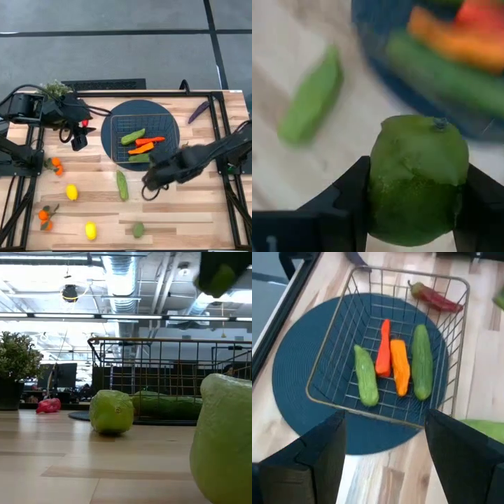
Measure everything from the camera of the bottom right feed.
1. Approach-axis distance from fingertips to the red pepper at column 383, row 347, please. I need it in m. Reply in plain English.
Looks like 0.370 meters.
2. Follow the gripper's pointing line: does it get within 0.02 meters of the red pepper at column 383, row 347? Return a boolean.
False
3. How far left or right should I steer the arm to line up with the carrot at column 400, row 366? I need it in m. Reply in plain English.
My estimate is 0.059 meters to the right.
